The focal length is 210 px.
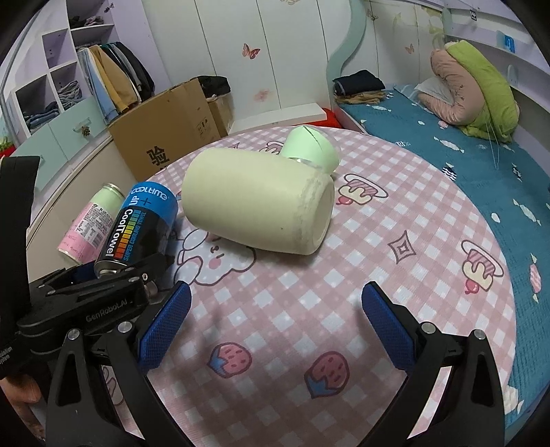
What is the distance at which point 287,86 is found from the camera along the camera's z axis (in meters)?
1.298

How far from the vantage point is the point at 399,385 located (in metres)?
0.083

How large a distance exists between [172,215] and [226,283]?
0.321 ft

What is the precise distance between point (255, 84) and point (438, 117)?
1249 mm

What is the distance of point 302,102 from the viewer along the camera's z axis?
1.398m

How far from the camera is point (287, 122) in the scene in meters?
1.218

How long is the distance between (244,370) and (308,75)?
163.2cm

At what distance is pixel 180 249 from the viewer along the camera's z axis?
206 millimetres

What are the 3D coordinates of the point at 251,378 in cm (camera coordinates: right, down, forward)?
(-1.5, 10.1, 11.1)

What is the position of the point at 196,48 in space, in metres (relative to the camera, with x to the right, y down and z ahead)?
(-0.540, -1.214, 1.020)

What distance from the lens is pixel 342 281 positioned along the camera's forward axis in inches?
5.75

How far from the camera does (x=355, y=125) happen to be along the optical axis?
100.4 cm

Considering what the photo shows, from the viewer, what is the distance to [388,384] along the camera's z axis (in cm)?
8.7

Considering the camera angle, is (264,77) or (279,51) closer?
(279,51)

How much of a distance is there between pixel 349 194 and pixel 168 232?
186 mm

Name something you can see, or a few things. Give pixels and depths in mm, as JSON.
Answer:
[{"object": "green cup", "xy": [311, 148], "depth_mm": 183}, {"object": "table", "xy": [395, 213], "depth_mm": 174}, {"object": "cream cup", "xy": [258, 203], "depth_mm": 133}]

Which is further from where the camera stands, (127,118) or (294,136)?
(127,118)
